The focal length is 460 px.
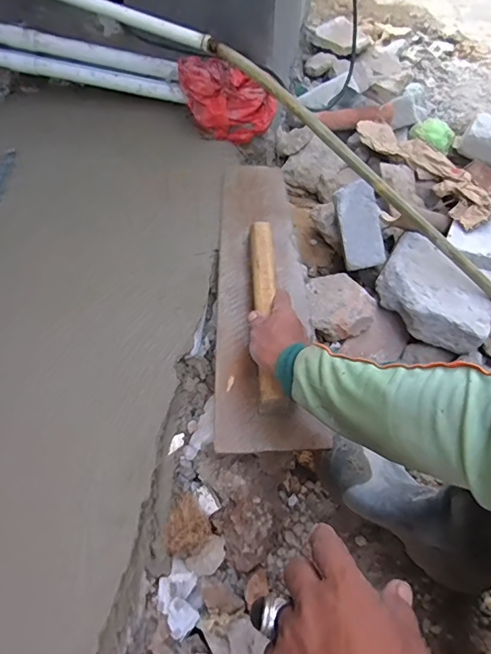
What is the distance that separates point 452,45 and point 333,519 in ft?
5.981

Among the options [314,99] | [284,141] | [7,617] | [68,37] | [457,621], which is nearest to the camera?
[7,617]

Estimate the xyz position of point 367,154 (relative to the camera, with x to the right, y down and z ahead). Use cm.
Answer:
(28.9, -40.9, 110.0)

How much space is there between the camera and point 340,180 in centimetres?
109.2

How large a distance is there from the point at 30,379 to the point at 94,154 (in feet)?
1.493

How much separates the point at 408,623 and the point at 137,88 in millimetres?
982

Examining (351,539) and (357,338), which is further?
(357,338)

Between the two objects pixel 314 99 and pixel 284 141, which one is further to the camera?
pixel 314 99

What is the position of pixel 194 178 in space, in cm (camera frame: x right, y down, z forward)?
(-9.5, -27.7, 86.4)

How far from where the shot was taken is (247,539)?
61.9 centimetres

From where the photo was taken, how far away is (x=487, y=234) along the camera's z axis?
904 mm

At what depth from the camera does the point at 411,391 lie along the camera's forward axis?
40.5cm

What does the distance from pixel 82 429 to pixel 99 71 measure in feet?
2.352

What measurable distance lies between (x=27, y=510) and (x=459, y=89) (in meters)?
1.576

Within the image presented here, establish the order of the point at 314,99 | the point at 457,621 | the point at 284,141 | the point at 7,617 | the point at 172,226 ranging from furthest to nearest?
1. the point at 314,99
2. the point at 284,141
3. the point at 172,226
4. the point at 457,621
5. the point at 7,617

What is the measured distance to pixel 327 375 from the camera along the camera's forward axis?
1.581 ft

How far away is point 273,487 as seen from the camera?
66.2cm

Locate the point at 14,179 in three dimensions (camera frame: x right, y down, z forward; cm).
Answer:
(-42.7, -27.3, 85.8)

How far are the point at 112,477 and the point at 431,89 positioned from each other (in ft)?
4.676

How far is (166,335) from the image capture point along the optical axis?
2.244ft

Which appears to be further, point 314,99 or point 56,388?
point 314,99

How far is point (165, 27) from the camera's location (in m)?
0.759

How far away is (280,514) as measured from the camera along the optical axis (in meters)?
0.684
